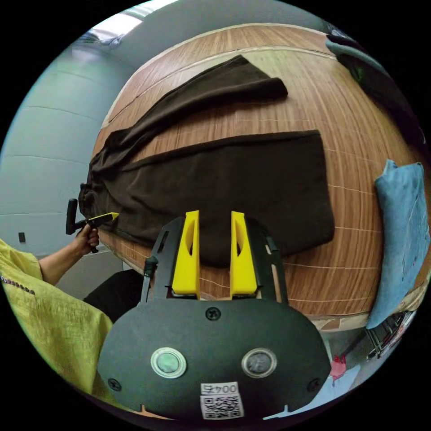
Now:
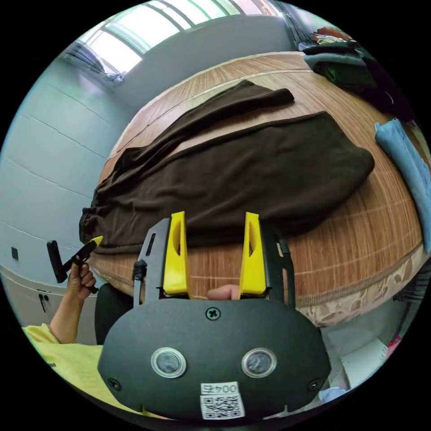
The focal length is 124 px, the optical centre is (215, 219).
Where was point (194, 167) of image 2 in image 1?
[160, 174]
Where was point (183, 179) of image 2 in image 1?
[152, 184]
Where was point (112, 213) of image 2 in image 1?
[104, 195]
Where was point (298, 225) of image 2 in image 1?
[221, 255]
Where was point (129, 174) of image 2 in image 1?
[115, 161]
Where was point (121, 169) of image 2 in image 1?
[110, 149]
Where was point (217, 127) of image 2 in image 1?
[189, 123]
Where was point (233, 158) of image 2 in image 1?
[190, 174]
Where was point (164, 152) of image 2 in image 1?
[141, 144]
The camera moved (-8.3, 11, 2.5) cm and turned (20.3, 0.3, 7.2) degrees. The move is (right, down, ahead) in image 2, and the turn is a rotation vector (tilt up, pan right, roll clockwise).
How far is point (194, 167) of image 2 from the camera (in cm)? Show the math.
In image 1: (160, 174)
Lens distortion: too large to triangulate
Depth: about 23.2 cm
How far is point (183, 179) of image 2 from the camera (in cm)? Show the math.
In image 1: (152, 184)
Lens distortion: too large to triangulate
Depth: about 23.4 cm
